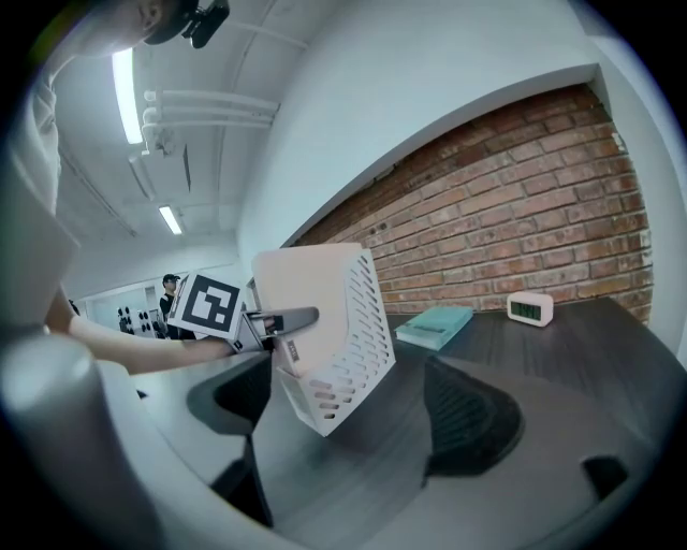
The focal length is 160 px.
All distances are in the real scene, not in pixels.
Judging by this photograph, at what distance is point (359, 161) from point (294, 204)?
0.658 m

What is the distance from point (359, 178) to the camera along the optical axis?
680mm

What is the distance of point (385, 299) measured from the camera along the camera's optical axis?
2.755 feet

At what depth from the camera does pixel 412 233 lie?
665 mm

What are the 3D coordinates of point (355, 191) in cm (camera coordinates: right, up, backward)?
(5.8, 45.2, -83.0)

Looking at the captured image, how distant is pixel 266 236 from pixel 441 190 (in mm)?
1778

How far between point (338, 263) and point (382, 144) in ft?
1.813

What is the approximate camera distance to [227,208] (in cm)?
301.6

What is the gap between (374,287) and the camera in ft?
1.269

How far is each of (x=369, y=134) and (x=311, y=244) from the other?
2.955 ft

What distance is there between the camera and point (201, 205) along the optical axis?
2.635m

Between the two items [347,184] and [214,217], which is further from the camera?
[214,217]

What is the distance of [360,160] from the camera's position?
0.625 m

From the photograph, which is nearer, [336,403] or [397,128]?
[336,403]

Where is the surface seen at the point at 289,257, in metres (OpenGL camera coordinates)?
(-0.093, 0.028, -0.261)

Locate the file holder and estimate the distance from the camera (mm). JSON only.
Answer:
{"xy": [347, 321], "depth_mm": 309}

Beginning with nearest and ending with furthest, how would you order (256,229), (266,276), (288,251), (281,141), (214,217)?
(266,276), (288,251), (281,141), (256,229), (214,217)

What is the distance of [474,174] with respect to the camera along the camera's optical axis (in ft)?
1.398
